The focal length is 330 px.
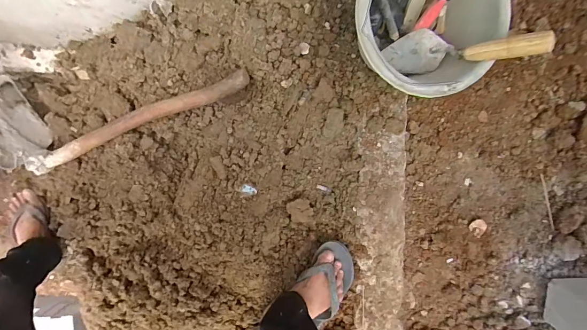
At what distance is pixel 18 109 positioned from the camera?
87.7cm

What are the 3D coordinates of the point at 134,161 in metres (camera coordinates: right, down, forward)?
(-0.386, -0.008, 0.800)

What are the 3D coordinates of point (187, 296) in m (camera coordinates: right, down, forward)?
(-0.229, 0.284, 0.714)

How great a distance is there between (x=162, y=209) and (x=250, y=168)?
1.012ft

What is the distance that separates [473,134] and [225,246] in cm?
58.9

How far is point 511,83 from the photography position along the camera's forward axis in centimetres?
68.9

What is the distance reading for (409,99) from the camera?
0.70 meters

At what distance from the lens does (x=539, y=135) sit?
697 millimetres

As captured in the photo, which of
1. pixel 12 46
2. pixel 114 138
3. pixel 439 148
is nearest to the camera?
pixel 439 148

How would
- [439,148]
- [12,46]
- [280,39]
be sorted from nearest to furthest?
[280,39] → [439,148] → [12,46]

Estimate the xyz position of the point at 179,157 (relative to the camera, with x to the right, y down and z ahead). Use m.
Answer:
(-0.290, -0.020, 0.841)

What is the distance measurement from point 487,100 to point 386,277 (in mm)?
436

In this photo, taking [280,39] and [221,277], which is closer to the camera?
[280,39]

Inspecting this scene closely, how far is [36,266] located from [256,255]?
0.54 metres

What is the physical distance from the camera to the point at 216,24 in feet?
2.19

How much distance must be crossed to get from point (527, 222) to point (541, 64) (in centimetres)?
33.1

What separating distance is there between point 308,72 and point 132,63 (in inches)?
15.52

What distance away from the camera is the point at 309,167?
0.70 meters

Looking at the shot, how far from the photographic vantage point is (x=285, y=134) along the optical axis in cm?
66.1

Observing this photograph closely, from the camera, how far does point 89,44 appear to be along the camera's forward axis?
0.84 meters

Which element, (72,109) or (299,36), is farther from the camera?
(72,109)

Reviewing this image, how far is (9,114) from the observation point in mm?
858

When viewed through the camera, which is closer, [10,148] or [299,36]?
[299,36]
